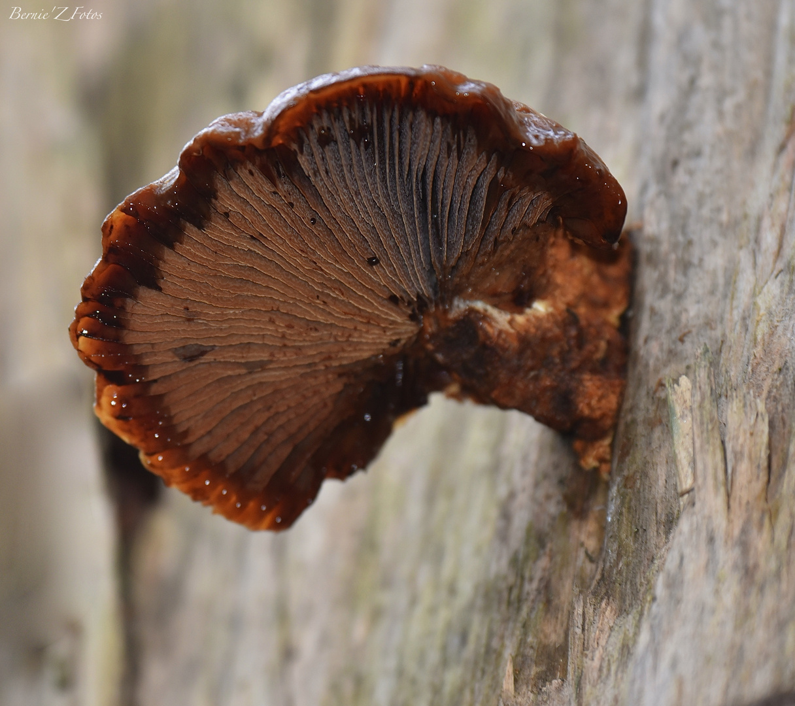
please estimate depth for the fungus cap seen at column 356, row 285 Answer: 5.0 cm.
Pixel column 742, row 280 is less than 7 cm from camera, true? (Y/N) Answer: Y.
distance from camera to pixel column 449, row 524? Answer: 6.6 cm.
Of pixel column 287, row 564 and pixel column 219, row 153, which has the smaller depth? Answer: Pixel column 219, row 153.
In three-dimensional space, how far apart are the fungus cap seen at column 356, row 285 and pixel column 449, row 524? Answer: 2.2 cm.
